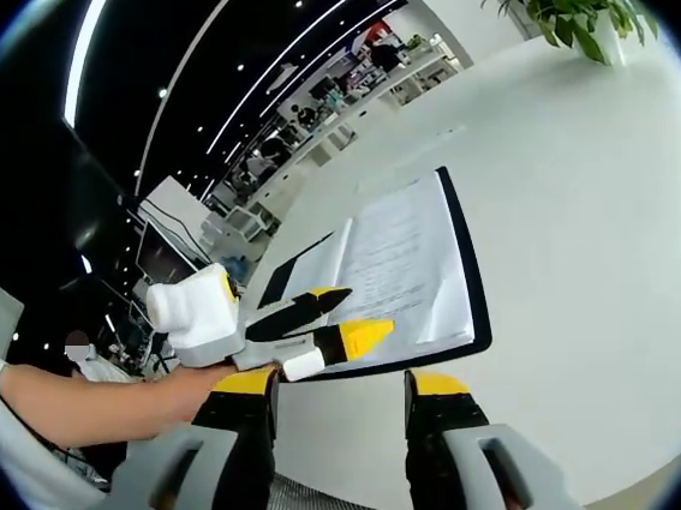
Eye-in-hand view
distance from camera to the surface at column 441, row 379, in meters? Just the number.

0.089

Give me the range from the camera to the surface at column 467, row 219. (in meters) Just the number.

0.271

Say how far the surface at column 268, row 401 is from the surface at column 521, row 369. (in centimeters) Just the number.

16.7

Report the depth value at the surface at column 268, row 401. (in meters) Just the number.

0.076

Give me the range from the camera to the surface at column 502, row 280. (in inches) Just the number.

7.5

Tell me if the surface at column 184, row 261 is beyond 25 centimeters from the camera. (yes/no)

yes

